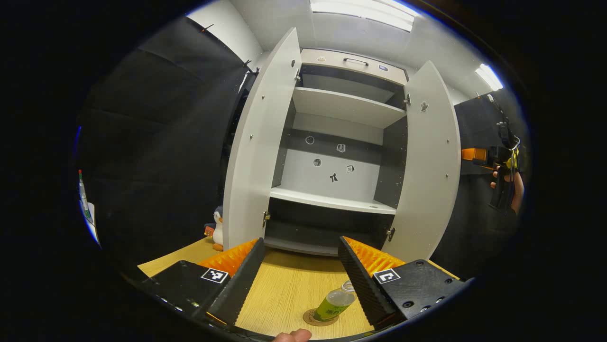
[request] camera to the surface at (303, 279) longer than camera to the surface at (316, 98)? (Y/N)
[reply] N
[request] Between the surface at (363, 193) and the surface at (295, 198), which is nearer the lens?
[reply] surface at (295, 198)
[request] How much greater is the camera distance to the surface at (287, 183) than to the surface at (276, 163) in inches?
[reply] 9.7
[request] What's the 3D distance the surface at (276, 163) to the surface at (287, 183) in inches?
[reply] 10.3
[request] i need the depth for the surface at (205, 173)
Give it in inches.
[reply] 32.5
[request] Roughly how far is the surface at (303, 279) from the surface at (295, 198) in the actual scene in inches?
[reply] 13.4
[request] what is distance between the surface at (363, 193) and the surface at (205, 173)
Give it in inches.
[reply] 37.1
